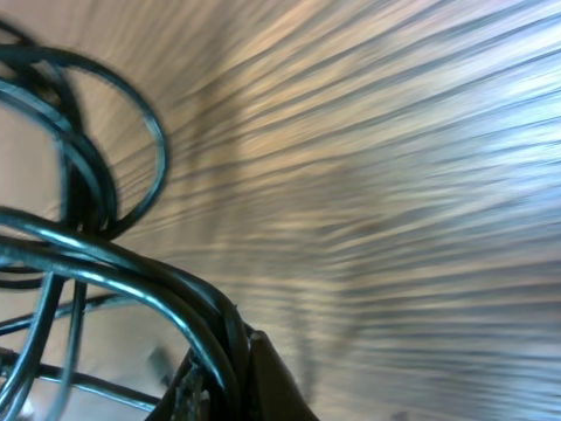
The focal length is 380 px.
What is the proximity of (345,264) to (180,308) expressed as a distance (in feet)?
0.214

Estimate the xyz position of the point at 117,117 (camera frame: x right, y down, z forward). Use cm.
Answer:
(-9.9, -5.6, 22.0)

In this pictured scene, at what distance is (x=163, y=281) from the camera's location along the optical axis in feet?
0.278

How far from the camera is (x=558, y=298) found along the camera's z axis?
9.1cm

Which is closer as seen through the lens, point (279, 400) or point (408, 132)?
point (279, 400)

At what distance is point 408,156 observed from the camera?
0.353 ft

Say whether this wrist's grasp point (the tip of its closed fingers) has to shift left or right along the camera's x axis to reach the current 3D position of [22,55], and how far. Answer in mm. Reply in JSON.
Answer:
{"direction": "left", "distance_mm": 70}

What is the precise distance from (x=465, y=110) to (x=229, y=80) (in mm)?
88

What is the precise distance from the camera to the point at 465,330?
0.107m

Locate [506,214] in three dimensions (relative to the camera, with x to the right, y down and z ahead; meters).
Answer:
(0.053, 0.001, 0.094)

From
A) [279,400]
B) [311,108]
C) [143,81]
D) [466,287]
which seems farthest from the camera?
[143,81]

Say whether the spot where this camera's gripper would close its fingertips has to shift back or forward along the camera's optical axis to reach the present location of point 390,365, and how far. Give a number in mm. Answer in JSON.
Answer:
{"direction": "forward", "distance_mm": 30}

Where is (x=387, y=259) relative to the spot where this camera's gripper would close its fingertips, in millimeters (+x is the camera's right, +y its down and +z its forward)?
(41, -20, 24)

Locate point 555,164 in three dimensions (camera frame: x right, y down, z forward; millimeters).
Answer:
(59, -10, 87)

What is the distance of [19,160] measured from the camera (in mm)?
420

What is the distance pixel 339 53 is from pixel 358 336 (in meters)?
0.091

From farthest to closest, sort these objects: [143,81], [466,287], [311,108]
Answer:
[143,81] > [311,108] > [466,287]

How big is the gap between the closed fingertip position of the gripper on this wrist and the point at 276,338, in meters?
0.069

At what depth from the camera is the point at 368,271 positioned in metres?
0.123

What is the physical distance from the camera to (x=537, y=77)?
0.281ft

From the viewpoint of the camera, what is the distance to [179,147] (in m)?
0.182

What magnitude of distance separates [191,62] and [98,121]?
0.365ft

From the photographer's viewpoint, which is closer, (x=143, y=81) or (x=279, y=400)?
(x=279, y=400)

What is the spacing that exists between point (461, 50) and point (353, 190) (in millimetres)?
46

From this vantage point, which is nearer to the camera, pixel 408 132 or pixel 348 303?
pixel 408 132

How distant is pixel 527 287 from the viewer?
9.5cm
